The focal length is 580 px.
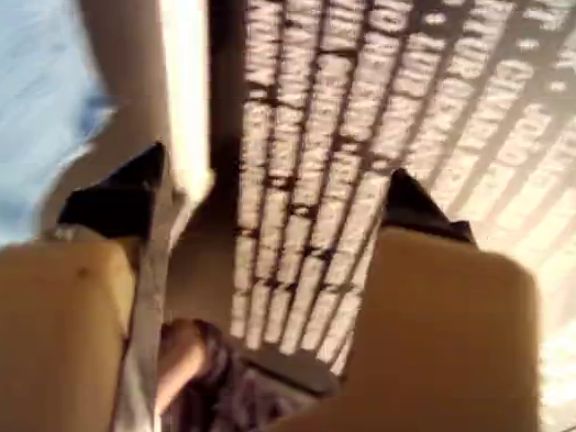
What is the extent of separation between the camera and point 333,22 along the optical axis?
2.031ft

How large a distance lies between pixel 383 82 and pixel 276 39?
13.2 cm

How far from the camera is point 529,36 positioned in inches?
21.68

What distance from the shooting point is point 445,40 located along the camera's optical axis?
58.7 cm

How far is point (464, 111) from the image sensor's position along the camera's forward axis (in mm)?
651

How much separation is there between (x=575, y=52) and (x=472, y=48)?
0.091 metres

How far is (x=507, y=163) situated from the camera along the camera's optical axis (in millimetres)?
688

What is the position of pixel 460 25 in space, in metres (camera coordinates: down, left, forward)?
(-0.184, -0.166, 0.568)

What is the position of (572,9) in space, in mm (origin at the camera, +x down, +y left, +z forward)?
(-179, -246, 515)

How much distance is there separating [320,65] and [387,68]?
0.080 meters

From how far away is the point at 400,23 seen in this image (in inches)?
23.24

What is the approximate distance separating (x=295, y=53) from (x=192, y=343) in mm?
774

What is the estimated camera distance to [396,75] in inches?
25.41

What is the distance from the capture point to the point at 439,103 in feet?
2.150

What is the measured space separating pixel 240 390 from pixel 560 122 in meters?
0.960

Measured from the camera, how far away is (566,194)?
0.693m

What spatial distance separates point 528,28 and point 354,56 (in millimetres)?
179

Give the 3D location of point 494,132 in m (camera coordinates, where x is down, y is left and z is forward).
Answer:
(-0.093, -0.229, 0.659)
